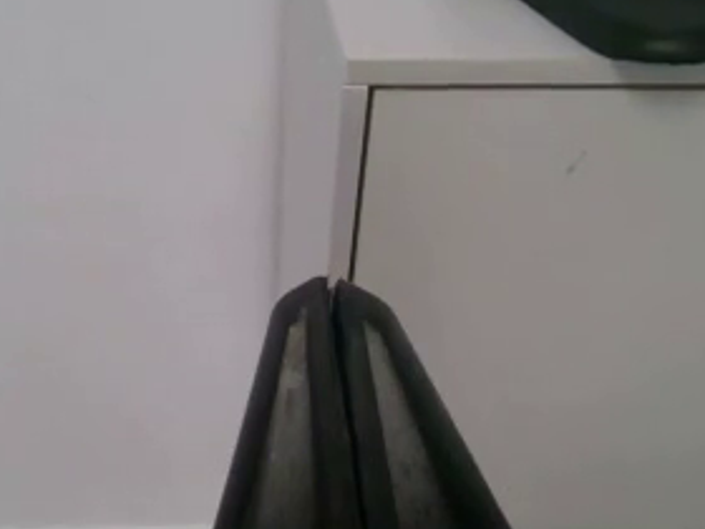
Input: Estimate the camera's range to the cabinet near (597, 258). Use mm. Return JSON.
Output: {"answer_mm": 396}
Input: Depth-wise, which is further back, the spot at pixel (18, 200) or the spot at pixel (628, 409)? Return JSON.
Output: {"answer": "spot at pixel (18, 200)"}
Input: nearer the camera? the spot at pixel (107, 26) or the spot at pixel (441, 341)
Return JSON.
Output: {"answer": "spot at pixel (441, 341)"}
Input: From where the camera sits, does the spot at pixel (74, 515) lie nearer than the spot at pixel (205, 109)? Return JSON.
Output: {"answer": false}
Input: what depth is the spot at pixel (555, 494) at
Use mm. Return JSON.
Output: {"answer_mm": 511}
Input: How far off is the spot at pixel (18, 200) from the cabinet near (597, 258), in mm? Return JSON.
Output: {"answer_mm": 478}
